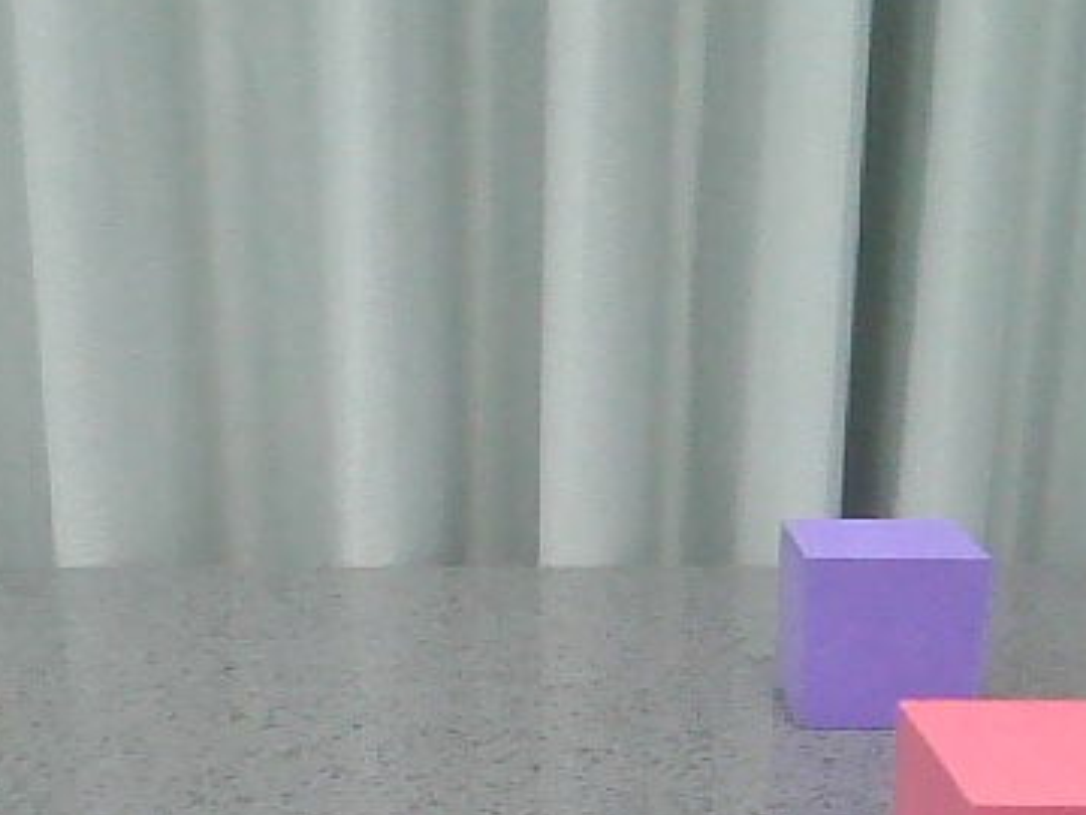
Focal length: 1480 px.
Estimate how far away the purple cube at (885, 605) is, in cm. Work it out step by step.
True span ~ 7.2 cm
Edge pixels: (885, 520), (885, 725)
Apparent span = 725 - 520 = 205 px
Distance = focal length * true span / apparent span = 1480 * 7.2 / 205 = 52.0 cm
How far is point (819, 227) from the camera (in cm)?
67.8
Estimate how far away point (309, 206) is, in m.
0.686
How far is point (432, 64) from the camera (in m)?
0.670
